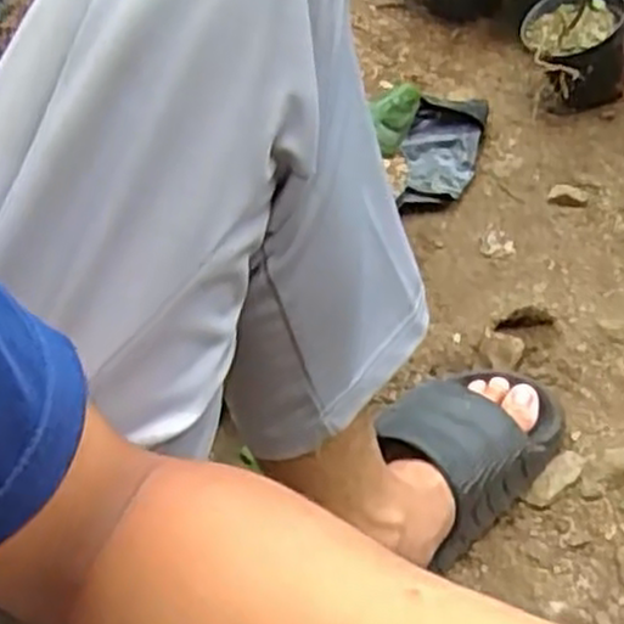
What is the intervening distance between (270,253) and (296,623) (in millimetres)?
203

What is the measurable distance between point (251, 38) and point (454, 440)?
1.351 feet

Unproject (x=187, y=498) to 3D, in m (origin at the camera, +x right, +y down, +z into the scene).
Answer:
(-0.040, 0.061, 0.328)

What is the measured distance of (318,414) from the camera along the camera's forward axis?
51.8 centimetres

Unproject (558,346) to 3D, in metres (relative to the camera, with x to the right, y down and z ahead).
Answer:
(0.222, 0.030, 0.799)

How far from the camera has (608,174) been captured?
0.925 metres

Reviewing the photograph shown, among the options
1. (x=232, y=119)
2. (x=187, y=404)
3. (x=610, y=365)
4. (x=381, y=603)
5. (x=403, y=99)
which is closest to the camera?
(x=381, y=603)

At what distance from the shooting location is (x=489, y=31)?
1177 millimetres

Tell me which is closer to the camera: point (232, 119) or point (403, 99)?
point (232, 119)

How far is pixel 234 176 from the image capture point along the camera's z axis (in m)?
0.378

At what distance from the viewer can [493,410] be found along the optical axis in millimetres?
702

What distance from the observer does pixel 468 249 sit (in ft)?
2.970

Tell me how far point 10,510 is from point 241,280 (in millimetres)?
156

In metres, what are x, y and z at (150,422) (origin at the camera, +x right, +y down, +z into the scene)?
(-0.065, 0.044, 0.401)

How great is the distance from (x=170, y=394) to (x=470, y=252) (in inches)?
21.75

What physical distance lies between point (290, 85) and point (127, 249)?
9.3 centimetres

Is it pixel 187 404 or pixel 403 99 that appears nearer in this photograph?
pixel 187 404

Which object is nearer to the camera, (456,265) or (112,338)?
(112,338)

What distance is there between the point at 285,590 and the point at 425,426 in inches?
16.79

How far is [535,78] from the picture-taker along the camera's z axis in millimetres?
1066

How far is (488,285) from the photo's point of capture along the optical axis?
874 mm

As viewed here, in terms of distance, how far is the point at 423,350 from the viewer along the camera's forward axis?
2.729 ft

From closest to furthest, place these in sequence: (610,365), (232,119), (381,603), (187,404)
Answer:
(381,603) < (232,119) < (187,404) < (610,365)
